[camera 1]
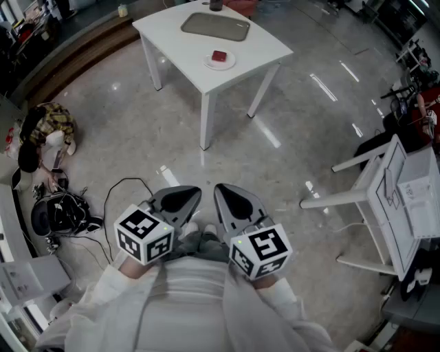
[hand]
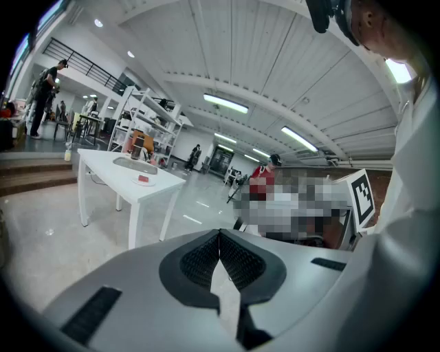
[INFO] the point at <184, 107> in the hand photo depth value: 379 cm
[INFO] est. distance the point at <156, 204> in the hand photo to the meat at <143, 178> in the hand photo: 137 cm
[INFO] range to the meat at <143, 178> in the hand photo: 54 cm
